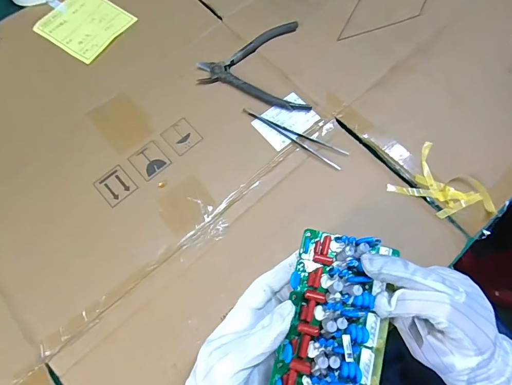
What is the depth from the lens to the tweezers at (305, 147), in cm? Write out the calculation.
Opposite edges: (242, 109), (340, 169)
Physical size across the line of sight ≈ 13.6 cm
Size in pixels = √((340 − 242)² + (169 − 109)²) = 115 px
Focal length ≈ 340 px
Distance from the camera = focal length × physical size ÷ size in pixels = 340 × 13.6 ÷ 115 = 40.2 cm
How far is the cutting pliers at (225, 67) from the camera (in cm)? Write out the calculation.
Opposite edges: (197, 64), (311, 109)
Physical size across the line of sight ≈ 15.7 cm
Size in pixels = √((311 − 197)² + (109 − 64)²) = 123 px
Distance from the camera = focal length × physical size ÷ size in pixels = 340 × 15.7 ÷ 123 = 43.4 cm
